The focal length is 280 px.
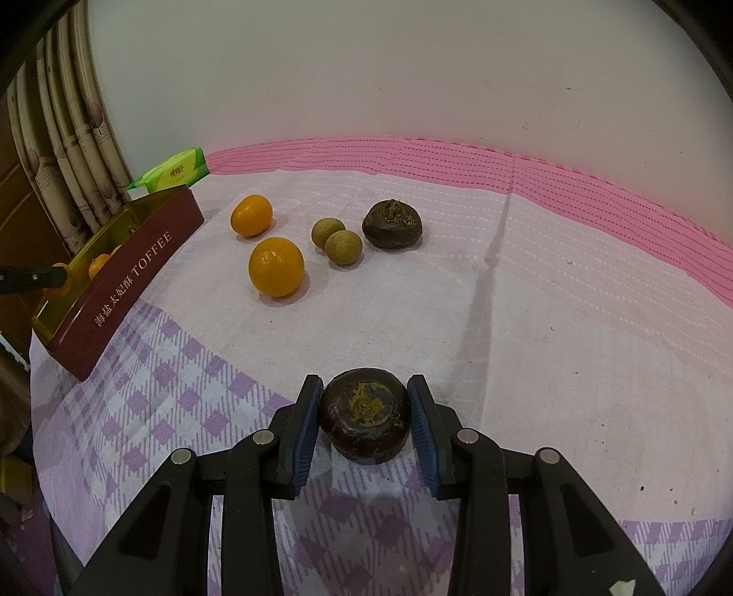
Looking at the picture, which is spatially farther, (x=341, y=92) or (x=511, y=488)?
(x=341, y=92)

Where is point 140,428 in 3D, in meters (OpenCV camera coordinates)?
(-0.130, 0.068, 0.116)

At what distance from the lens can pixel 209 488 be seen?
0.062 metres

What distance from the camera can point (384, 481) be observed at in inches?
3.98

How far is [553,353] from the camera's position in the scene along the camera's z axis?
12.5 centimetres

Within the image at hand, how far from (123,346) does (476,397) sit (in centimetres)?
25.4

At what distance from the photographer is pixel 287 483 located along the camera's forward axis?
63mm

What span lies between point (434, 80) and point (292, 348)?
0.390 meters

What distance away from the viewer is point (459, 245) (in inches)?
7.47

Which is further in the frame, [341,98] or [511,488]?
[341,98]

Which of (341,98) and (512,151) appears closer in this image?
(512,151)

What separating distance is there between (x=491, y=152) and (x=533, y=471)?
15.05 inches

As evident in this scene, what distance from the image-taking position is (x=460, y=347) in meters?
0.137

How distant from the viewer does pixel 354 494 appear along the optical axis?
0.099m

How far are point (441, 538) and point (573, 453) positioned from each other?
0.070 meters

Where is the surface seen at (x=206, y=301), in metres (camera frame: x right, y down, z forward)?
(-0.117, -0.008, 0.186)

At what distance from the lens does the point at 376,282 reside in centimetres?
17.7
